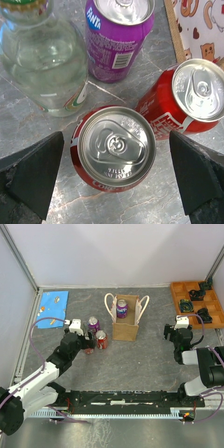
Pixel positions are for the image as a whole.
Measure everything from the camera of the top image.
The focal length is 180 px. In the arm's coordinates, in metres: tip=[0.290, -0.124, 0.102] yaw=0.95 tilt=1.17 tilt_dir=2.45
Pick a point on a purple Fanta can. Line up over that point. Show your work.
Purple Fanta can: pixel (118, 37)
Where the gripper would land: (115, 135)
Error right in the picture ≈ 0.000 m
Error up in the picture ≈ 0.082 m
Picture right, in the arm's axes = (cos(yaw), sin(yaw)) = (cos(0.95), sin(0.95)) = (0.582, 0.813)
Picture up, in the arm's axes = (-sin(yaw), cos(yaw)) = (-0.813, 0.582)
Move = error right · picture right + error up · picture up = 0.000 · (0.582, 0.813) + 0.082 · (-0.813, 0.582) = (-0.067, 0.048) m
Goal = tip + move = (0.290, -0.124) + (-0.067, 0.048) = (0.223, -0.076) m
Distance to move = √((-0.067)² + 0.048²) = 0.082 m
Lined up to begin with (within 0.02 m)? 0.082 ≥ 0.02, so no
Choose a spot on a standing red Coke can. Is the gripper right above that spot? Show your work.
Standing red Coke can: pixel (115, 149)
Where the gripper would land: (115, 135)
Error right in the picture ≈ -0.004 m
Error up in the picture ≈ -0.014 m
Picture right, in the arm's axes = (cos(yaw), sin(yaw)) = (cos(0.95), sin(0.95)) = (0.582, 0.813)
Picture up, in the arm's axes = (-sin(yaw), cos(yaw)) = (-0.813, 0.582)
Move = error right · picture right + error up · picture up = -0.004 · (0.582, 0.813) + (-0.014) · (-0.813, 0.582) = (0.009, -0.011) m
Goal = tip + move = (0.290, -0.124) + (0.009, -0.011) = (0.299, -0.135) m
Distance to move = √(0.009² + (-0.011)²) = 0.014 m
Lined up (within 0.02 m)? 0.014 < 0.02, so yes
